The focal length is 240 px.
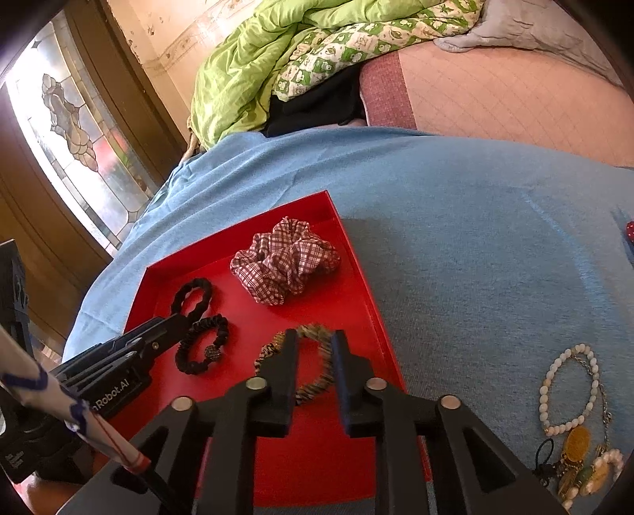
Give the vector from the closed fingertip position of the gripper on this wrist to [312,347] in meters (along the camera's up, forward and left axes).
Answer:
(-0.014, 0.030, 0.001)

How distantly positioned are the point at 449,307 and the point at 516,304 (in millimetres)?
54

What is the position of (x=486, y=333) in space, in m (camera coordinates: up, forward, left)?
(-0.039, 0.124, -0.112)

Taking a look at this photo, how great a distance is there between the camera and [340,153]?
1.146 feet

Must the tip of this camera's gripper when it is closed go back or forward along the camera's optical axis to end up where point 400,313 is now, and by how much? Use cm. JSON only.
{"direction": "forward", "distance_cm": 2.9}

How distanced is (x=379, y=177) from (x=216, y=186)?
0.277 meters

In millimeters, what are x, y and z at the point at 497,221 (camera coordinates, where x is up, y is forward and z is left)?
(48, 173, -171)

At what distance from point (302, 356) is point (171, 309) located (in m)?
0.157

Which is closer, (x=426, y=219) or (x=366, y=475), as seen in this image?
(x=366, y=475)

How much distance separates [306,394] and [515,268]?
0.585 feet

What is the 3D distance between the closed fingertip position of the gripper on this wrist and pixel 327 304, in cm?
5.3

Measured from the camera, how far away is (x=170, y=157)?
0.859m

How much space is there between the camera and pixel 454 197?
0.698 feet

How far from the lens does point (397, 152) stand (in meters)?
0.311

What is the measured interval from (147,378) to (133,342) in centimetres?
3.7

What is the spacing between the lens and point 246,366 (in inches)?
6.52

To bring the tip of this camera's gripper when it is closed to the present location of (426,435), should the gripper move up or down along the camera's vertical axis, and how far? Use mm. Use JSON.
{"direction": "down", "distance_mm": 18}

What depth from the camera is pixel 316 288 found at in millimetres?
192

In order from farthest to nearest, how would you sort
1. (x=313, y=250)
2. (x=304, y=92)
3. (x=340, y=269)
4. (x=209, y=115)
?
(x=209, y=115) > (x=304, y=92) > (x=340, y=269) > (x=313, y=250)

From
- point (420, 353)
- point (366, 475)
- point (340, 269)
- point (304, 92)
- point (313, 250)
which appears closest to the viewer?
point (366, 475)

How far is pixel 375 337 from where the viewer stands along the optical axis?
0.495 feet

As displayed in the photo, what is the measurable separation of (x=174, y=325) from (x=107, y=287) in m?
0.325

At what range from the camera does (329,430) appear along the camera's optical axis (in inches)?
4.73

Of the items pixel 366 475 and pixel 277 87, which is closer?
pixel 366 475

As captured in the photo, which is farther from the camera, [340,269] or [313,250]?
[340,269]

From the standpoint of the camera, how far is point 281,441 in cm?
12.3

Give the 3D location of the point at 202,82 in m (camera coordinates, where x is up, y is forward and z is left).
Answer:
(0.527, 0.465, 0.305)
